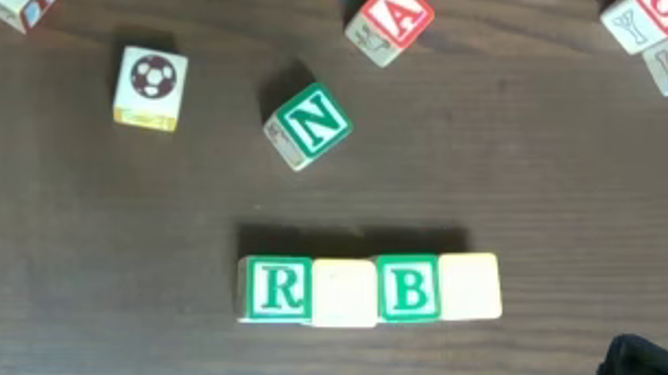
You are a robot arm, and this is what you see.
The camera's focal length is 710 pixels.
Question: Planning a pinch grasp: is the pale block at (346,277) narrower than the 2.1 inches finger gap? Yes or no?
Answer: Yes.

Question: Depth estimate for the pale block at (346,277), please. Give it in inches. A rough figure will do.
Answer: 13

